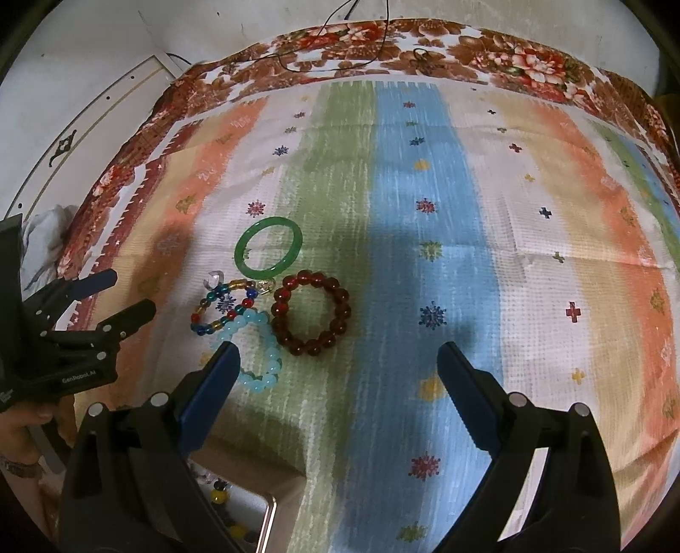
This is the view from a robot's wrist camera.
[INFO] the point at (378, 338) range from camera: 7.9 inches
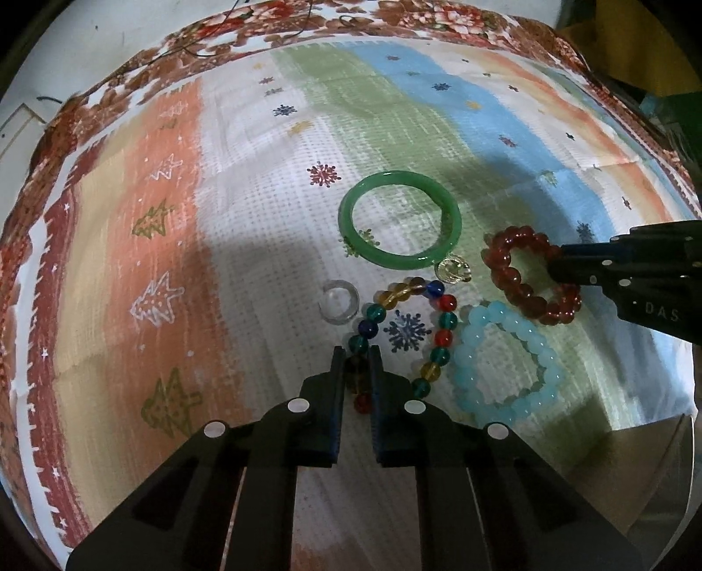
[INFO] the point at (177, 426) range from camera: 4.1 inches
